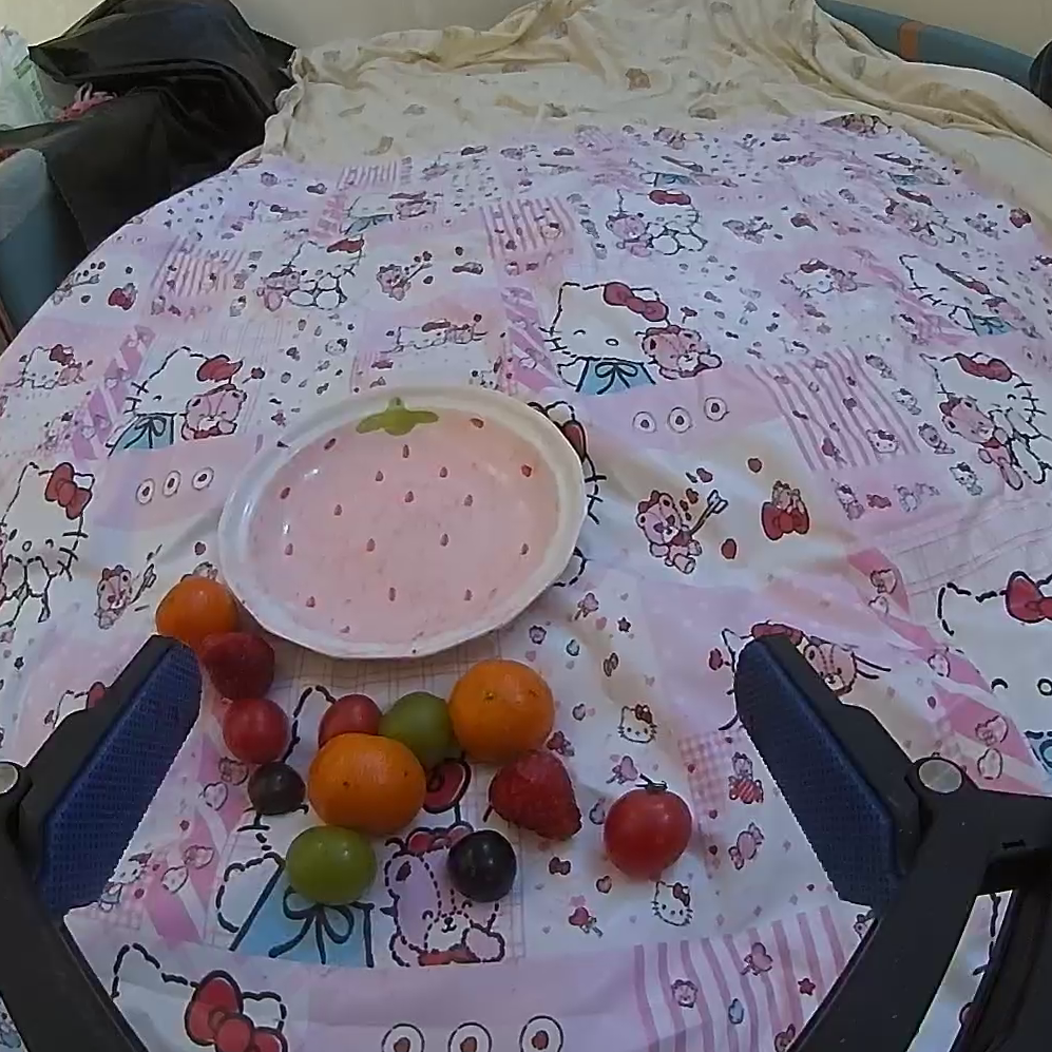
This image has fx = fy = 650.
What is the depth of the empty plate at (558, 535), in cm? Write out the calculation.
Actual size ≈ 19.6 cm
Opposite edges: (223, 560), (584, 487)
Apparent size = √((584 - 223)² + (560 - 487)²) = 368 px
Depth = focal length · actual size / apparent size = 650 · 19.6 / 368 = 34.6 cm
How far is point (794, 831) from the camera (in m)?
0.194
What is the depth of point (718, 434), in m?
0.355
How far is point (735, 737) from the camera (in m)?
0.228
